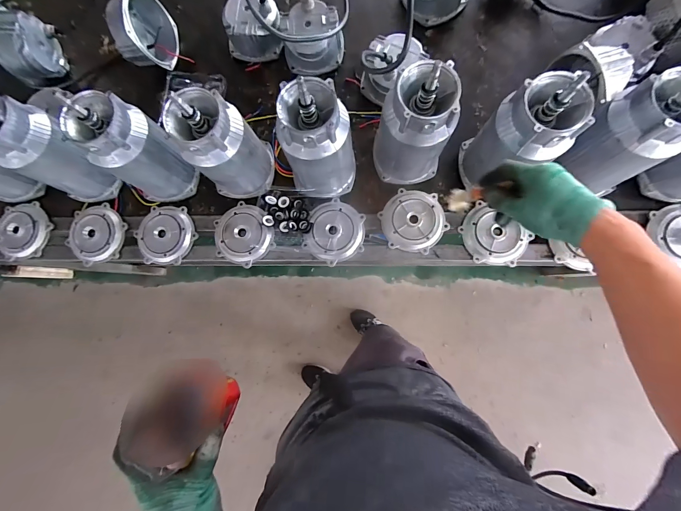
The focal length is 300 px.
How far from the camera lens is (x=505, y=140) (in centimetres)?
45.1

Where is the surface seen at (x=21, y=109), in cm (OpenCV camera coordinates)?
(-53.0, -24.2, 49.2)

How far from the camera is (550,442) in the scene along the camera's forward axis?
131.0 cm

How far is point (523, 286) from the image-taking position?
1372mm

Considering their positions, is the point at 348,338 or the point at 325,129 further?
the point at 348,338

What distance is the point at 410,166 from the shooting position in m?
0.564

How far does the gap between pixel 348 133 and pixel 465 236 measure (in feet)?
1.021

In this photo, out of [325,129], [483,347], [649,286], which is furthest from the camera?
[483,347]

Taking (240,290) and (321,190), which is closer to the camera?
(321,190)

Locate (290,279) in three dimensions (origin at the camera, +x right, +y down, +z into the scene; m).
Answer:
(-0.241, 0.117, 1.420)

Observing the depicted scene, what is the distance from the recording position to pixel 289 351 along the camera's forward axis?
1.400 m

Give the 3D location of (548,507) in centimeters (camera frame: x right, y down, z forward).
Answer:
(13.2, 16.0, 18.9)

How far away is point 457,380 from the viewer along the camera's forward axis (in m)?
1.318

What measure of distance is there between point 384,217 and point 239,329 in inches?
41.88

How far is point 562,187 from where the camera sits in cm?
34.1

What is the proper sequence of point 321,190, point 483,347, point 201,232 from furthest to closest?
point 483,347 > point 201,232 > point 321,190

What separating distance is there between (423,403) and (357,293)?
3.436 ft

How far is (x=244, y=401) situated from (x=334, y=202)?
132.0cm

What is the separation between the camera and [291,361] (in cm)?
141.3

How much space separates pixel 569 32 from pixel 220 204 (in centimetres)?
86.7

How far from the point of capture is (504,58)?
649mm

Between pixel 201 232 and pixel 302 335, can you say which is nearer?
pixel 201 232

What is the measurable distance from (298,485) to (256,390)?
1363mm
